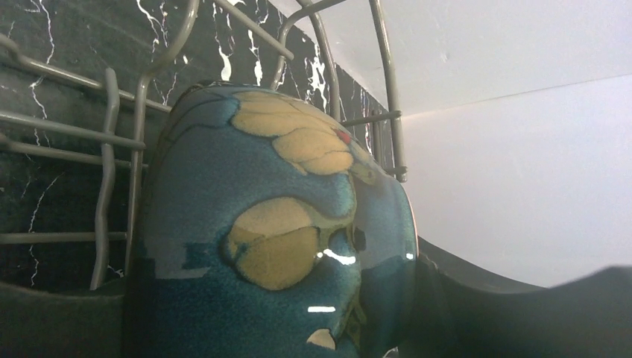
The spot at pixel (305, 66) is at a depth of 0.29 m.
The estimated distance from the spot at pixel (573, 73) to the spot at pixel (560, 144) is 0.10 m.
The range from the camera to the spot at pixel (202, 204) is 0.07 m.
